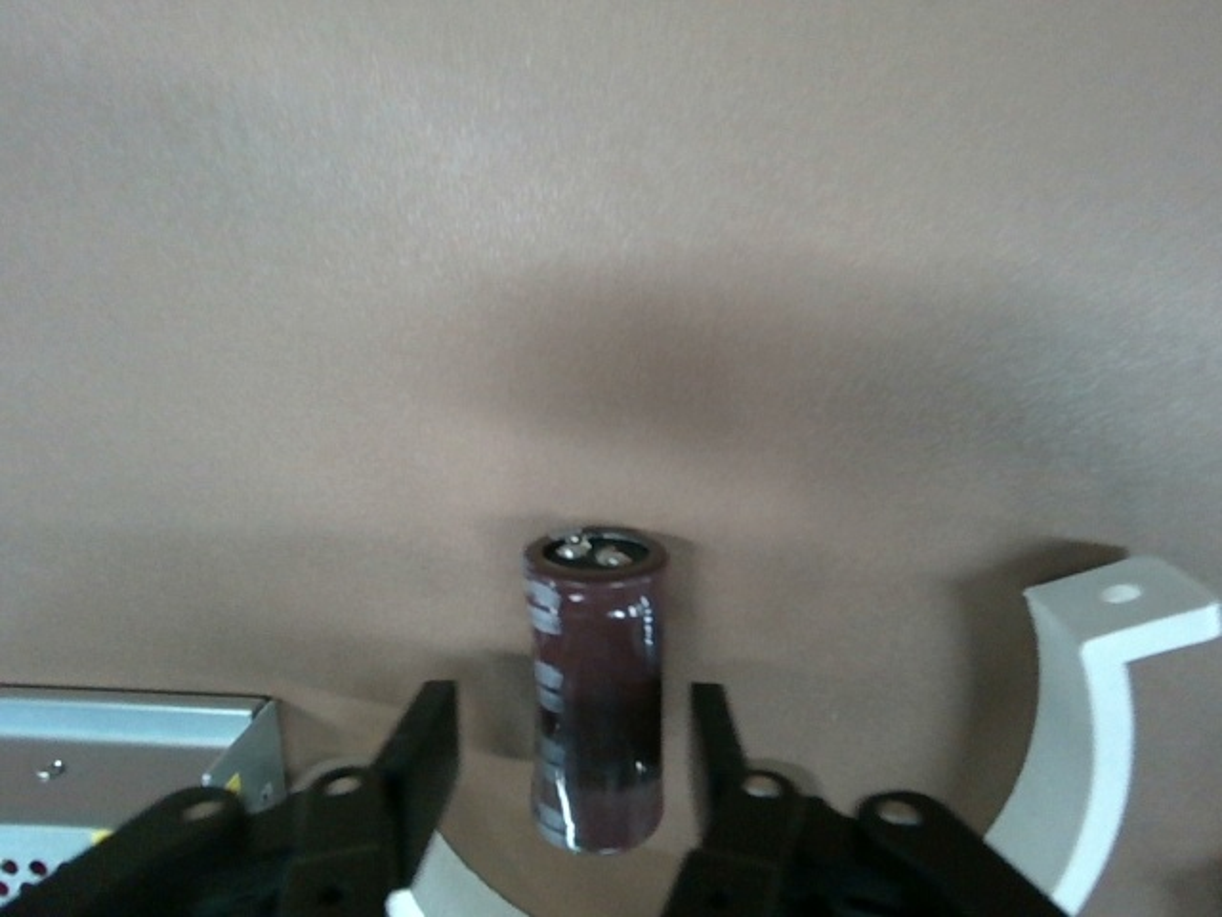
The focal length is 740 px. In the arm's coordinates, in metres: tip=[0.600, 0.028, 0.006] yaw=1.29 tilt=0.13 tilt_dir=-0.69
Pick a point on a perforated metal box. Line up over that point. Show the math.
Perforated metal box: pixel (86, 755)
Going straight down, the gripper lands at: (570, 746)
Offset right in the image ≈ -0.108 m
Offset up in the image ≈ 0.001 m
Image right, in the arm's axes = (cos(yaw), sin(yaw)) = (cos(1.29), sin(1.29)) = (0.277, 0.961)
Image up, in the arm's axes = (-sin(yaw), cos(yaw)) = (-0.961, 0.277)
Move = offset right × image right + offset up × image up = -0.108 × (0.277, 0.961) + 0.001 × (-0.961, 0.277) = (-0.031, -0.104) m
Target = tip + move = (0.600, 0.028) + (-0.031, -0.104) = (0.569, -0.076) m
Length of the move = √((-0.031)² + (-0.104)²) = 0.109 m
Already lined up (within 0.02 m)? 0.109 ≥ 0.02, so no
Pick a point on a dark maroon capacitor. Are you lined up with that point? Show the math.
Dark maroon capacitor: pixel (596, 574)
Going straight down, the gripper lands at: (570, 746)
Offset right in the image ≈ 0.009 m
Offset up in the image ≈ 0.046 m
Image right, in the arm's axes = (cos(yaw), sin(yaw)) = (cos(1.29), sin(1.29)) = (0.277, 0.961)
Image up, in the arm's axes = (-sin(yaw), cos(yaw)) = (-0.961, 0.277)
Move = offset right × image right + offset up × image up = 0.009 × (0.277, 0.961) + 0.046 × (-0.961, 0.277) = (-0.042, 0.021) m
Target = tip + move = (0.600, 0.028) + (-0.042, 0.021) = (0.558, 0.049) m
Length of the move = √((-0.042)² + 0.021²) = 0.047 m
Lined up (within 0.02 m)? 0.047 ≥ 0.02, so no
